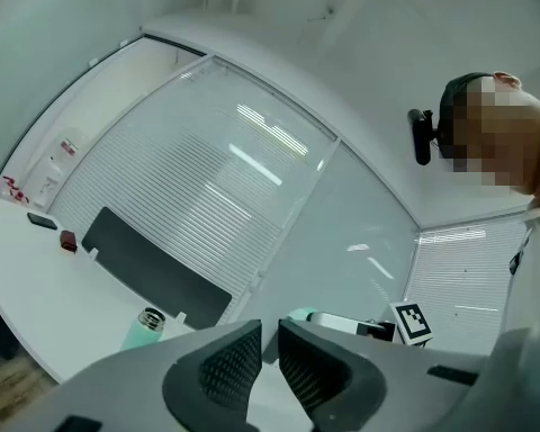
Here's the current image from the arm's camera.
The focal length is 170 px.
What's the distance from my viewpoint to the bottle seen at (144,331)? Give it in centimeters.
About 23.8cm.
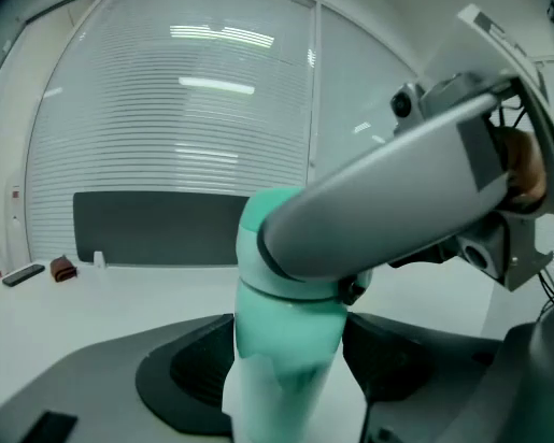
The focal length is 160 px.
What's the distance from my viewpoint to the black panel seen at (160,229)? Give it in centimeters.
About 47.8cm.
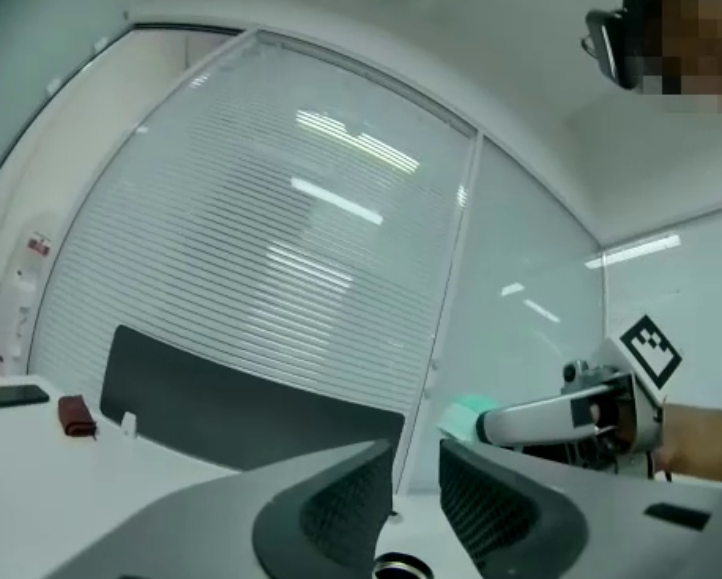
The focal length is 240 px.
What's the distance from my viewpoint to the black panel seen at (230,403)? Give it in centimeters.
About 53.4cm.
